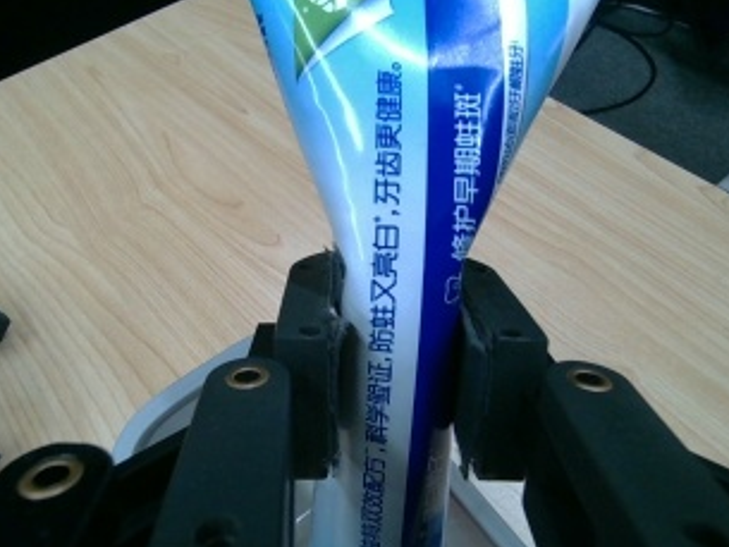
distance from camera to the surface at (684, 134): 132.7 cm
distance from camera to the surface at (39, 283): 29.9 cm
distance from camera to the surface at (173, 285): 29.8 cm
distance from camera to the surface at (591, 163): 35.6 cm
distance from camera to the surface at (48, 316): 28.7 cm
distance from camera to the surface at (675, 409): 26.0 cm
